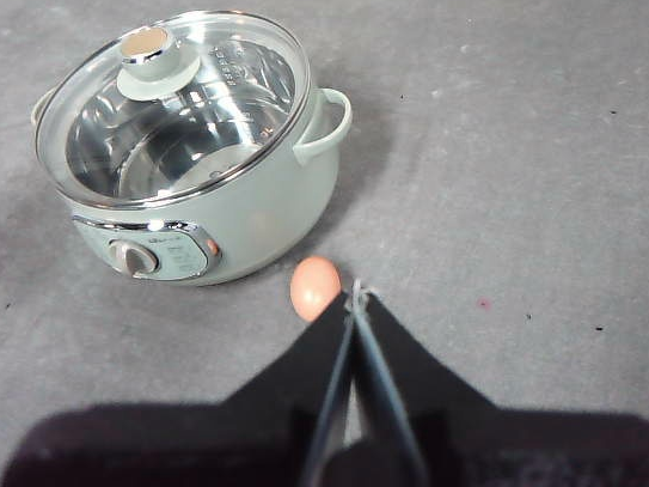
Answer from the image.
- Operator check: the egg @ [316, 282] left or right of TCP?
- left
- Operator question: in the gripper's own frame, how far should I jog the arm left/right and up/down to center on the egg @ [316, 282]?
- left by 3.6 centimeters, down by 15.3 centimeters
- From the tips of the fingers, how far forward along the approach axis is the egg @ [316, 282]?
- 27.3 centimeters
